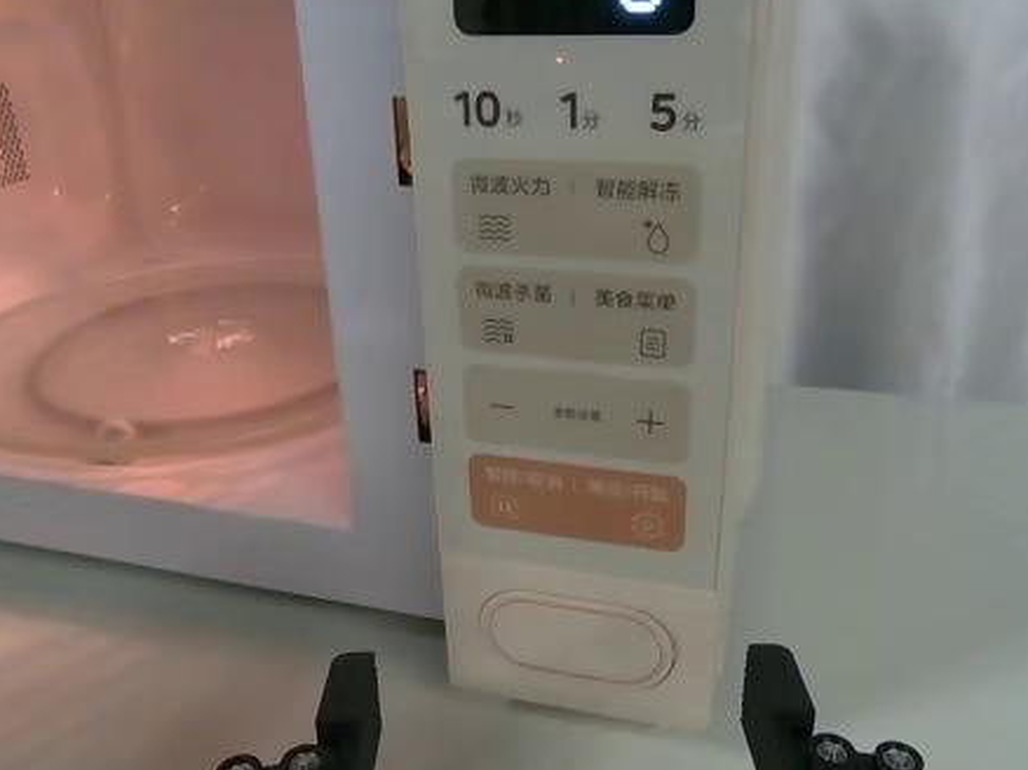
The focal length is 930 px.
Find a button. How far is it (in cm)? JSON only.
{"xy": [590, 639], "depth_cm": 26.5}
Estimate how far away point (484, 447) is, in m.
0.247
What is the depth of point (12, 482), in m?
0.346
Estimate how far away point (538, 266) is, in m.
0.222
